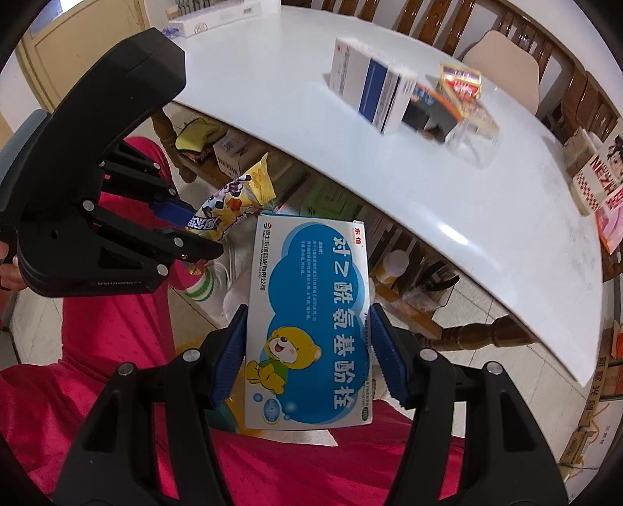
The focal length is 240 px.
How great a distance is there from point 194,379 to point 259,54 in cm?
34.8

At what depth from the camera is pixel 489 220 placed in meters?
0.157

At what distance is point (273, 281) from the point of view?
10.9cm

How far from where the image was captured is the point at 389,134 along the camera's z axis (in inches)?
7.12

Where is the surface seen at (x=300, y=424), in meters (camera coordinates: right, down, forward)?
(-0.005, 0.073, 0.081)

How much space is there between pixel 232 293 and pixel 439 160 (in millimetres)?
382

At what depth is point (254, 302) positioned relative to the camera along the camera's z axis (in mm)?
104

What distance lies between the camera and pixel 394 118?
6.44 inches

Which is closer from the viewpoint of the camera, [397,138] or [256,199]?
[256,199]

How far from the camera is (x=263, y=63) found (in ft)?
0.730

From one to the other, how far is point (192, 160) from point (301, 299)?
2.066 ft

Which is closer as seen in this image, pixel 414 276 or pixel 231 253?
pixel 414 276

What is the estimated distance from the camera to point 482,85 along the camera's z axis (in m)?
0.270

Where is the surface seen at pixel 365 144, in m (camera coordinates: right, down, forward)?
(0.043, -0.083, 0.174)

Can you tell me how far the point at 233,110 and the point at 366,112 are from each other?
4.75 inches

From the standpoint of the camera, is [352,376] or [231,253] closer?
[352,376]

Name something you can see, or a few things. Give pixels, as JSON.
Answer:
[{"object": "clear plastic container", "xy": [473, 138]}]

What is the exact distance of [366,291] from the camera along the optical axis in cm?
11.4
